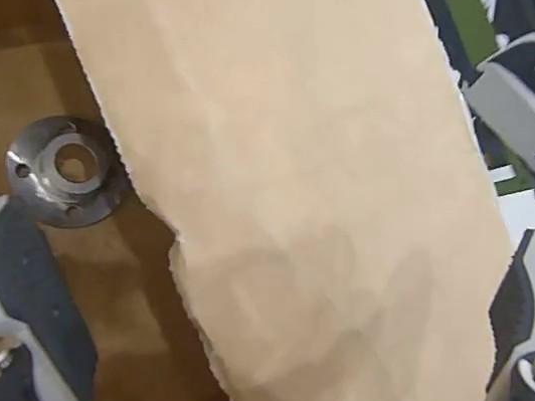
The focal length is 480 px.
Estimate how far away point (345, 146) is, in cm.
15.8
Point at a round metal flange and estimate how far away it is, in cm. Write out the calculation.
Location: (65, 171)
Opposite edges: (43, 119), (86, 225)
Apparent size = sqrt((86 - 43)**2 + (225 - 119)**2) = 114 px
Actual size ~ 5.9 cm
Distance = focal length * actual size / apparent size = 480 * 5.9 / 114 = 24.8 cm
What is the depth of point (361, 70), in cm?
16.3
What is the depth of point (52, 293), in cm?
10.5
